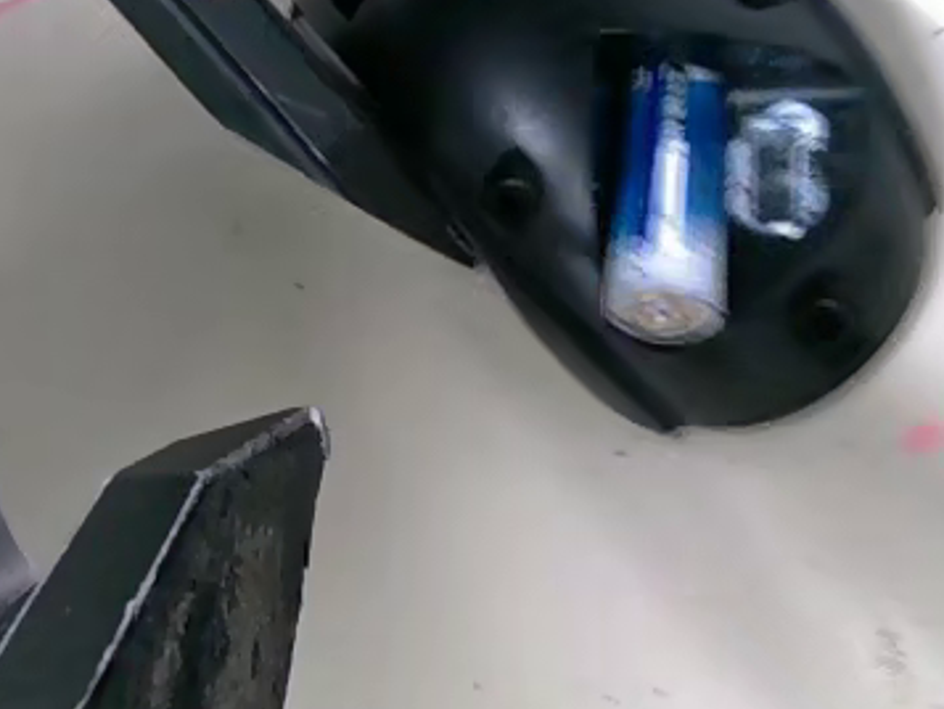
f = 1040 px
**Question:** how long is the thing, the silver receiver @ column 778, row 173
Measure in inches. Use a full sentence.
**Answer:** Measured along its longest side, the silver receiver @ column 778, row 173 is about 0.7in.

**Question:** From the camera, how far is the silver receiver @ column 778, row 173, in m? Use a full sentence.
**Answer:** Measured from the camera, the silver receiver @ column 778, row 173 is 0.135m away.

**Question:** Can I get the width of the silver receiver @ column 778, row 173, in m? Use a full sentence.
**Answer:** The real-world width of the silver receiver @ column 778, row 173 is close to 0.012m.

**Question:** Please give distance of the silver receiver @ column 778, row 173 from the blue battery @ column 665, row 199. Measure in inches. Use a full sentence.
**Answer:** A string stretched from the silver receiver @ column 778, row 173 to the blue battery @ column 665, row 199 would measure 0.6in.

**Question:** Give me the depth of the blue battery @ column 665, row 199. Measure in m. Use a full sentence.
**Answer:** From the viewpoint of this photo, the blue battery @ column 665, row 199 is 0.133m away.

